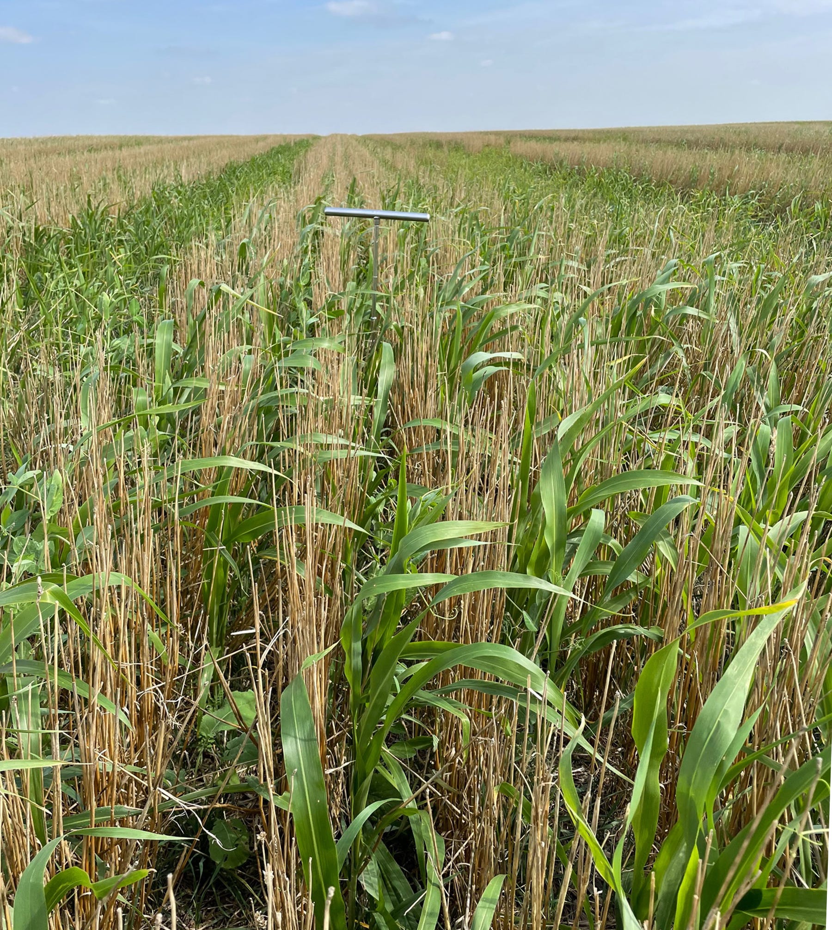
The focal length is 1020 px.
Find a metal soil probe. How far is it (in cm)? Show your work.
Position in the image: (376, 224)
Edges: (371, 210), (375, 315)
Apparent size = sqrt((375 - 371)^2 + (315 - 210)^2) = 105 px
Real size: about 33.1 cm
Distance = focal length * real size / apparent size = 1020 * 33.1 / 105 = 321.5 cm
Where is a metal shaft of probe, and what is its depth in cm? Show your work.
Position in the image: (375, 261)
Edges: (374, 319), (376, 217)
Apparent size = sqrt((376 - 374)^2 + (319 - 217)^2) = 102 px
Real size: about 33.8 cm
Distance = focal length * real size / apparent size = 1020 * 33.8 / 102 = 338.0 cm
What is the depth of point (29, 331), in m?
3.73
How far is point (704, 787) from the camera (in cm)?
168.0
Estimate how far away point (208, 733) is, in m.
2.18
